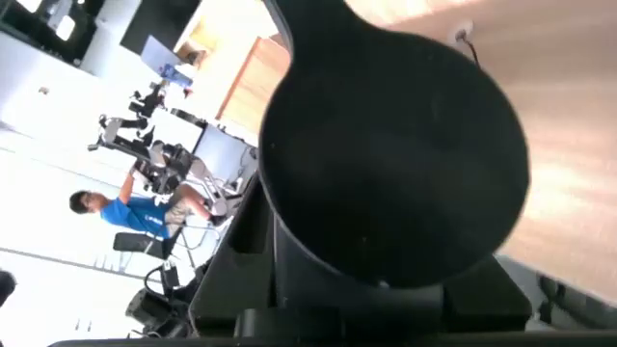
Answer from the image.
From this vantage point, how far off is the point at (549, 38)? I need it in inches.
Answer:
20.4 in
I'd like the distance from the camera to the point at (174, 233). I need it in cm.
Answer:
274.3 cm
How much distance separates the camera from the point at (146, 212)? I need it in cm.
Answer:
267.8 cm
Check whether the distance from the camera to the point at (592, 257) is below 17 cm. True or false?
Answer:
false
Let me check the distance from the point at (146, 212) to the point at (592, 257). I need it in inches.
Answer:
113.9 in
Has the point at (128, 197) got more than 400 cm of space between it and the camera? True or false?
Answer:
false
